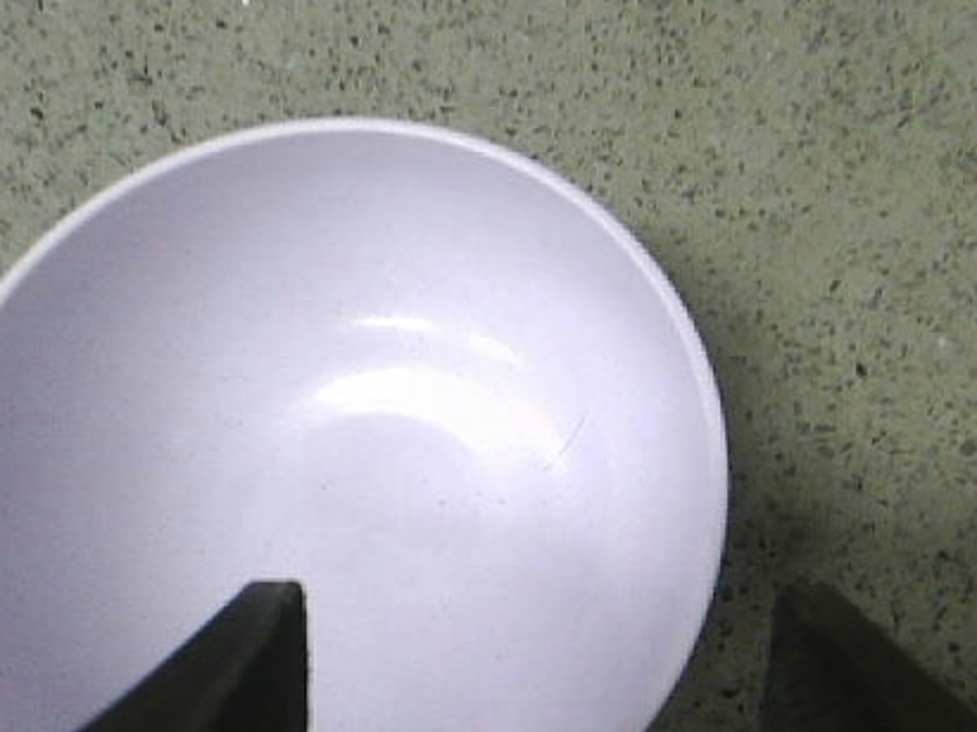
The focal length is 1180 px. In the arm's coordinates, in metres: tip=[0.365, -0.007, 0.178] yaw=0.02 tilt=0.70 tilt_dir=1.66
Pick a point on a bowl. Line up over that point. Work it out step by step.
Bowl: pixel (336, 390)
Going straight down, the gripper lands at: (561, 711)
Gap right in the image ≈ -0.048 m
Gap up in the image ≈ 0.064 m
Image right, in the arm's axes = (cos(yaw), sin(yaw)) = (cos(0.02), sin(0.02)) = (1.000, 0.020)
Image up, in the arm's axes = (-sin(yaw), cos(yaw)) = (-0.020, 1.000)
Move = gap right × image right + gap up × image up = -0.048 × (1.000, 0.020) + 0.064 × (-0.020, 1.000) = (-0.049, 0.063) m
Goal = tip + move = (0.365, -0.007) + (-0.049, 0.063) = (0.316, 0.056) m
Length of the move = √((-0.049)² + 0.063²) = 0.080 m
Lined up to begin with (within 0.02 m)? 0.080 ≥ 0.02, so no
